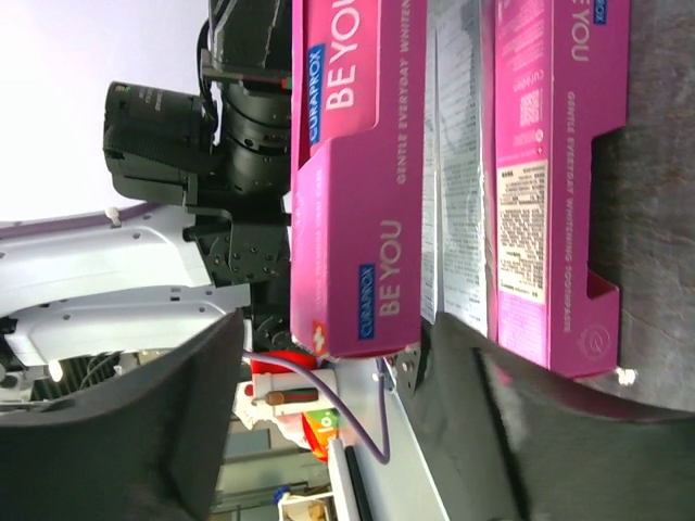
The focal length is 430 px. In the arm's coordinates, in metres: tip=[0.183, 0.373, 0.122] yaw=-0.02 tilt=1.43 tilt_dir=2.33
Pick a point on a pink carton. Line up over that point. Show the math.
Pink carton: pixel (355, 179)
Where the gripper would land: (340, 320)
Error right in the image ≈ 0.028 m
Error up in the image ≈ 0.046 m
Image right, in the arm's axes = (cos(yaw), sin(yaw)) = (cos(-0.02), sin(-0.02)) = (1.000, -0.020)
Image up, in the arm's axes = (-sin(yaw), cos(yaw)) = (0.020, 1.000)
Move = error right · image right + error up · image up = 0.028 · (1.000, -0.020) + 0.046 · (0.020, 1.000) = (0.029, 0.045) m
New position = tip + move = (0.183, 0.373) + (0.029, 0.045) = (0.212, 0.418) m
Length of the move = √(0.029² + 0.045²) = 0.054 m
Lined up to begin with (within 0.02 m)? 0.054 ≥ 0.02, so no
